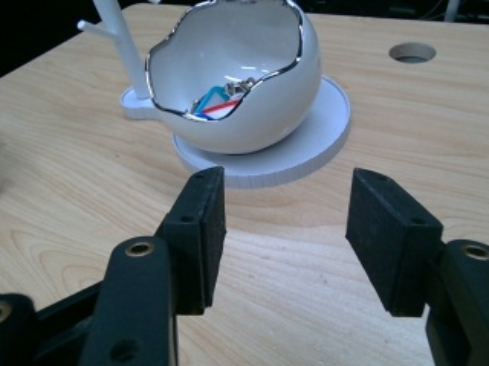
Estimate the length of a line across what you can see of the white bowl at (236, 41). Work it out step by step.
Physical size ≈ 13.3 cm
Edges: (147, 77), (320, 77)
Apparent size = 320 − 147 = 173 px
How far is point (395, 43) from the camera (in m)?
0.395
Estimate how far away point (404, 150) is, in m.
0.274
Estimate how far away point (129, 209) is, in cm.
27.4
